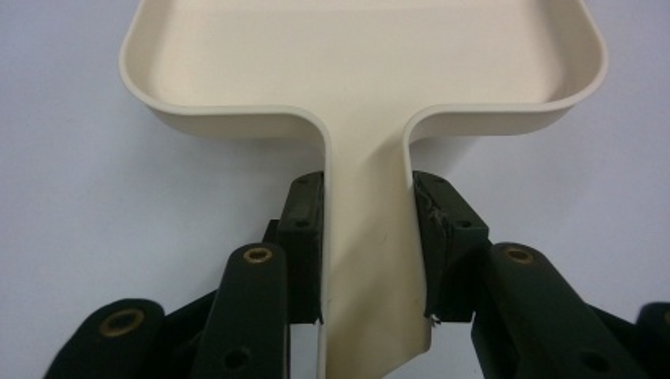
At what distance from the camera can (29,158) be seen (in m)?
0.19

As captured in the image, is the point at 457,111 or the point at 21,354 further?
the point at 21,354

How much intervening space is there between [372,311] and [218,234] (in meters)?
0.11

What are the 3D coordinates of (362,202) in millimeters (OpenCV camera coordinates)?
(8, 4, 101)

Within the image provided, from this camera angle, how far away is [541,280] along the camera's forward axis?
6.2 cm

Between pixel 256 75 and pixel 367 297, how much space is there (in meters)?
0.09

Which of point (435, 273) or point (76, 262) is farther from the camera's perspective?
point (76, 262)

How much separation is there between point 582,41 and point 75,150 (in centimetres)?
24.3

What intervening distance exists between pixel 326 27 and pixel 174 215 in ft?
0.39

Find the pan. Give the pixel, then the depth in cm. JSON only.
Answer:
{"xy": [364, 71], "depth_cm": 13.0}

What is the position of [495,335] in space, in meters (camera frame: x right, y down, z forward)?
(0.030, 0.027, 0.064)

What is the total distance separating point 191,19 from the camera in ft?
0.48

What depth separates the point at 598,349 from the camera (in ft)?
0.16

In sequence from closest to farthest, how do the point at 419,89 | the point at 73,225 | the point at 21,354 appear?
the point at 419,89 < the point at 21,354 < the point at 73,225

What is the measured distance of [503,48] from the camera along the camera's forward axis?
0.13 meters

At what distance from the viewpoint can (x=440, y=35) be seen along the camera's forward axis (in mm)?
138

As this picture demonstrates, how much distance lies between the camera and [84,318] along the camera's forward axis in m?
0.16

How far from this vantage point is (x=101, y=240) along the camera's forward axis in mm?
172
